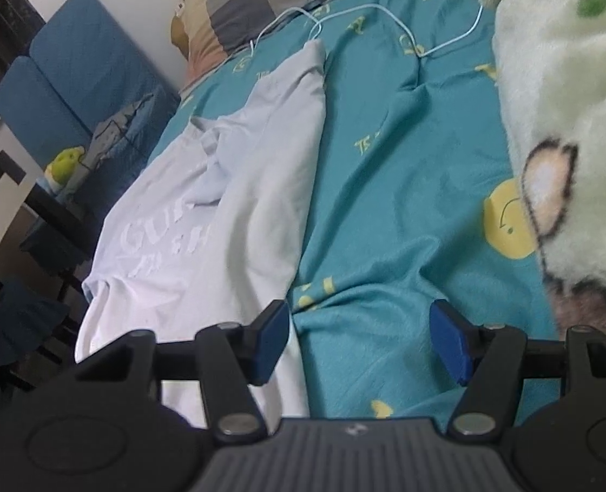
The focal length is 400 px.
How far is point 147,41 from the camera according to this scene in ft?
4.141

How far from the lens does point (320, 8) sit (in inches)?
31.12

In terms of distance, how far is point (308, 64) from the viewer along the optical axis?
50.3 cm

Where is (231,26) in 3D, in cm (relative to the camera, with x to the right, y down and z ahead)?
(-20.5, -56.8, 93.5)

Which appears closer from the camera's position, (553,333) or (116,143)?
(553,333)

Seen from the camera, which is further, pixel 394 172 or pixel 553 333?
pixel 394 172

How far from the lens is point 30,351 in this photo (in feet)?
3.593

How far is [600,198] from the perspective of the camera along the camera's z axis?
11.2 centimetres

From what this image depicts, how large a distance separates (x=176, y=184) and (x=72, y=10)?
1.137 m

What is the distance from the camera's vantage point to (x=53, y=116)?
51.56 inches

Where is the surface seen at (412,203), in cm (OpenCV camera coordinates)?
(9.1, -3.6, 32.9)

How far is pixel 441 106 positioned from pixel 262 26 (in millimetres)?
692

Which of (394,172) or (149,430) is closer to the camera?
(149,430)

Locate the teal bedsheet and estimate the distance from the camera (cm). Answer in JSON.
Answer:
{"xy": [405, 180], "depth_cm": 34.8}

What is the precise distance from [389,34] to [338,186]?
0.336m

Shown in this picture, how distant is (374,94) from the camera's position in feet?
1.522

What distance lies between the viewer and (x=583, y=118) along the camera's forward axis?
127 millimetres

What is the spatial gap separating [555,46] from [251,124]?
41.0 centimetres
